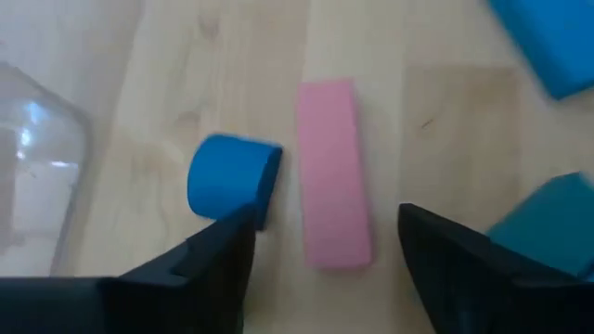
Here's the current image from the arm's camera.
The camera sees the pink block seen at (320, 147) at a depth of 12.3 cm.
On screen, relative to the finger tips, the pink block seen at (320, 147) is higher.
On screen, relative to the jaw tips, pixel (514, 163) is higher.
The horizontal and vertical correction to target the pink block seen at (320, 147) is 0.2 cm left and 2.2 cm up.
